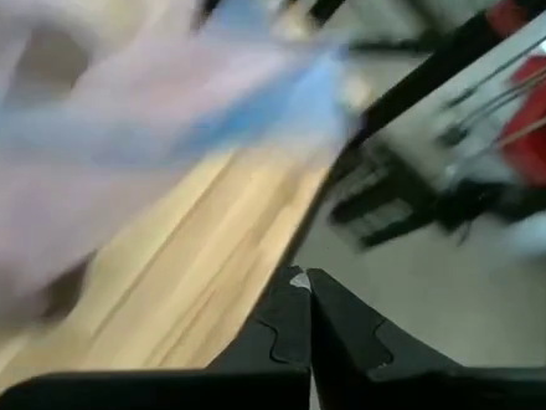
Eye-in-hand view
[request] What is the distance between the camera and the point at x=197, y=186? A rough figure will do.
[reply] 0.5 m
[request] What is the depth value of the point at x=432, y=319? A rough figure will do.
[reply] 1.8 m
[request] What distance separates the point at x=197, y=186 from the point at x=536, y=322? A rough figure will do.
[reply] 2.4 m
